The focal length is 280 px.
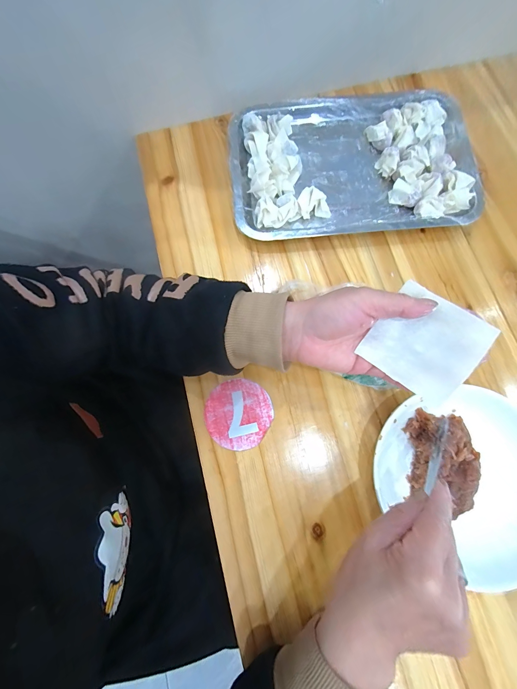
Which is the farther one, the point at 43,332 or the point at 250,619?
the point at 250,619

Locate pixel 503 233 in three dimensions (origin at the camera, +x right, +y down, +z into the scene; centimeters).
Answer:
(31.1, -14.1, 36.0)

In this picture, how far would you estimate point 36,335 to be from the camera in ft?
0.693

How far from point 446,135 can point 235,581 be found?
0.574 meters

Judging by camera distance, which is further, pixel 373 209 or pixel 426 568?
pixel 373 209

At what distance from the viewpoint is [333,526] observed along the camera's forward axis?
0.285m

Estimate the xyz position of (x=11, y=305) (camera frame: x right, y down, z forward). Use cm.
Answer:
(-16.9, -2.7, 19.4)

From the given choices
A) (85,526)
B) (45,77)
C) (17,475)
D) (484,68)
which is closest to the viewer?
(17,475)

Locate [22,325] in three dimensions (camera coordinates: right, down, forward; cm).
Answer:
(-16.9, -1.3, 20.4)

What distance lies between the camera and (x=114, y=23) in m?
0.307

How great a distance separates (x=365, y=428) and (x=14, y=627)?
0.292 meters

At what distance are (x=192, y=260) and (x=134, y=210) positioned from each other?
9.83 inches

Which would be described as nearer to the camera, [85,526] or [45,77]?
[85,526]

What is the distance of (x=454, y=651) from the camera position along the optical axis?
0.186 meters

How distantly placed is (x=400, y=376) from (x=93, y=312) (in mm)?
274

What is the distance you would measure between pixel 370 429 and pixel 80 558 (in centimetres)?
27.1

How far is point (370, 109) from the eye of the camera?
382 millimetres

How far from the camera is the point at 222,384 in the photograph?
0.319 metres

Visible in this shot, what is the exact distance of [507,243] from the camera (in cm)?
35.5

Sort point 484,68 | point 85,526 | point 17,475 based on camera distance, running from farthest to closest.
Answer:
point 484,68 > point 85,526 > point 17,475

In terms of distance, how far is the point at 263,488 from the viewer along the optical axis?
0.294 meters

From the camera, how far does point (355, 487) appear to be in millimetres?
292

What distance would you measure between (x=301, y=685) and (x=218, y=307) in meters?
0.294
